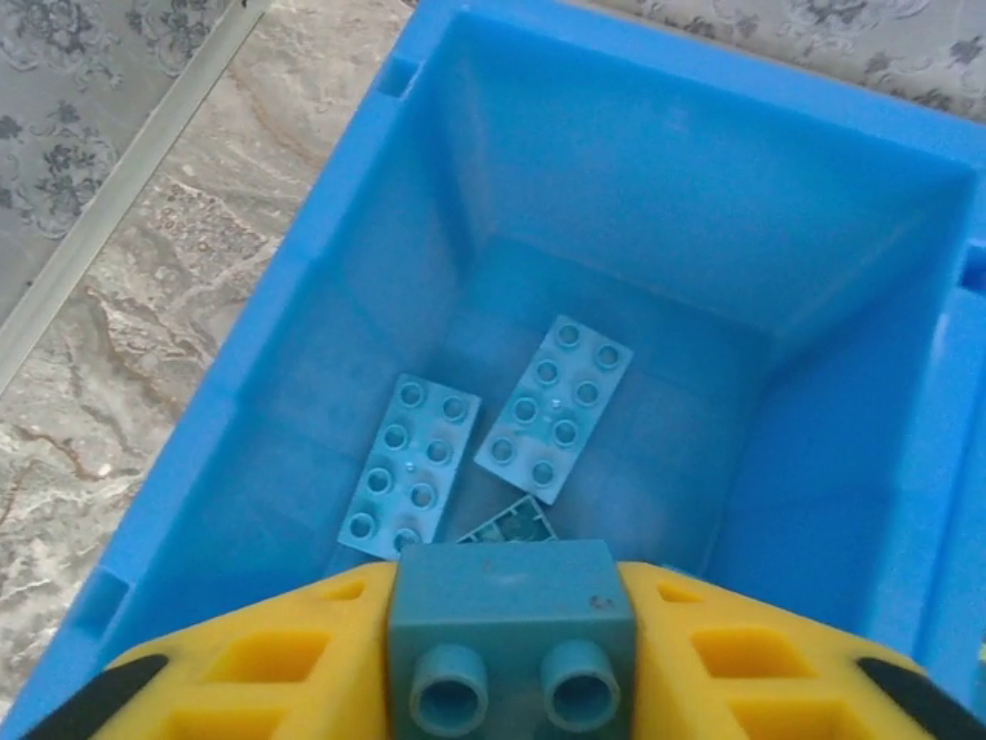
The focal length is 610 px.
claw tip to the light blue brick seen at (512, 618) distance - 0.022m
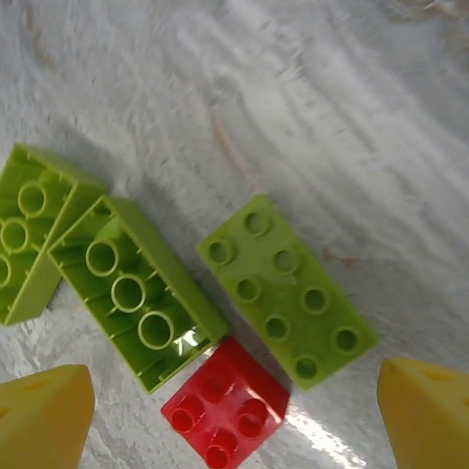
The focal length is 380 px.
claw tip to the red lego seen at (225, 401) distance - 0.039m
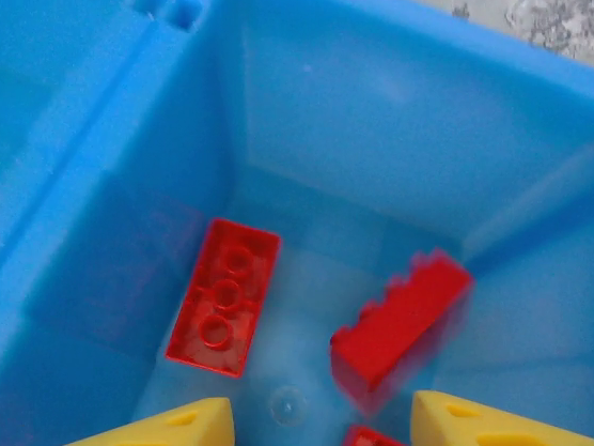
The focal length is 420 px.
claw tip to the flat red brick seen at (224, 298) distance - 0.096m
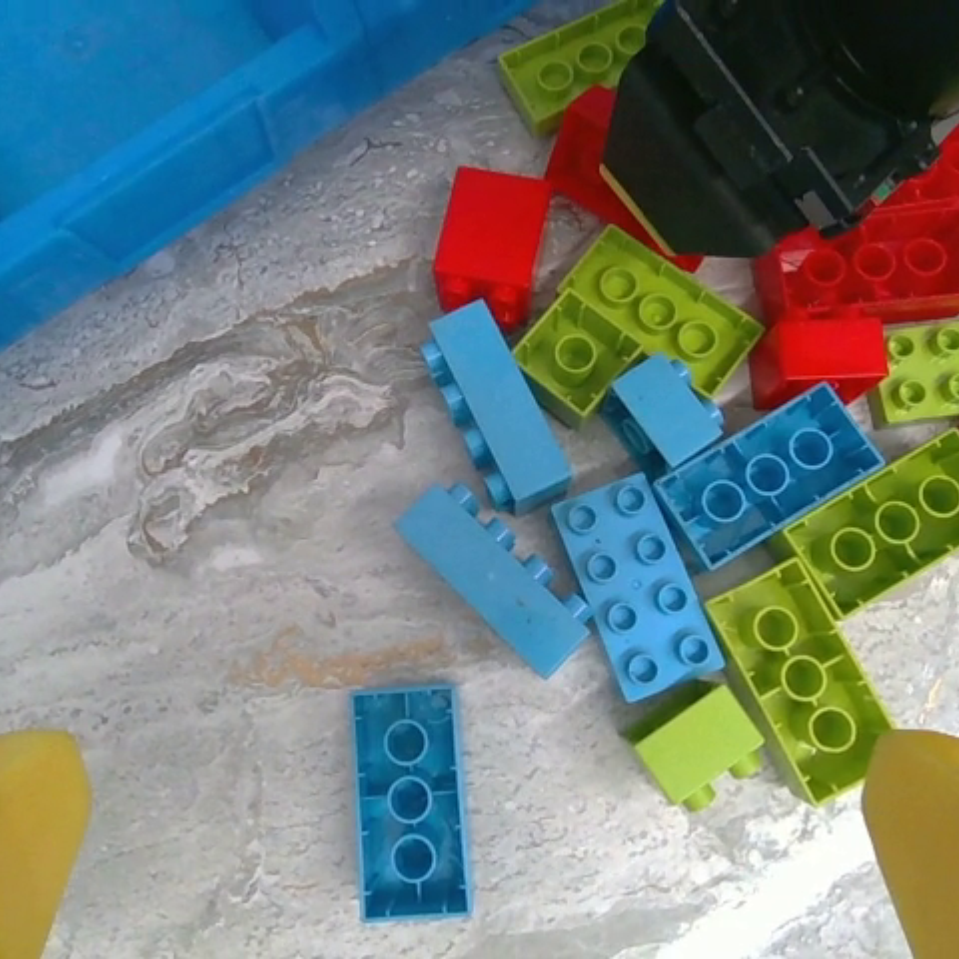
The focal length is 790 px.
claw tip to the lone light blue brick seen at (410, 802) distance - 0.148m
